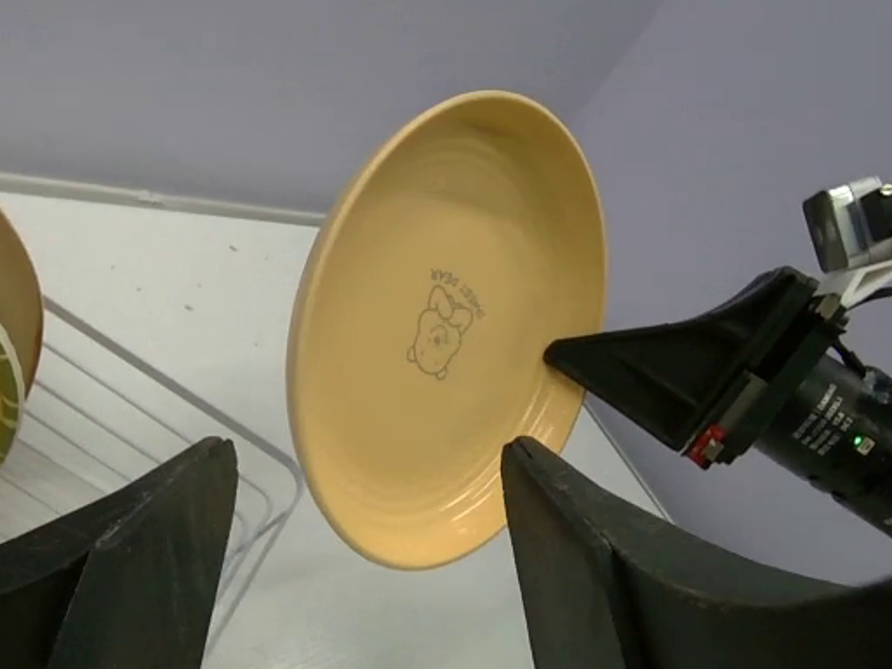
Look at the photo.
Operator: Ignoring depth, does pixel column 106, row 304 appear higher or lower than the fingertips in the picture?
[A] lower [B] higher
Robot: B
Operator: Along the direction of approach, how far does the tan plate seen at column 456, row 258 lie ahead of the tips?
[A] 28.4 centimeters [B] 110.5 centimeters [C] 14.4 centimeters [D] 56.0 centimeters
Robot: C
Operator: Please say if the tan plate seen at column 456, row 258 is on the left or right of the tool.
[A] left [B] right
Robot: B
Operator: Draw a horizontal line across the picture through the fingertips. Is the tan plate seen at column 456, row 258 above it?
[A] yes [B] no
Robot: A
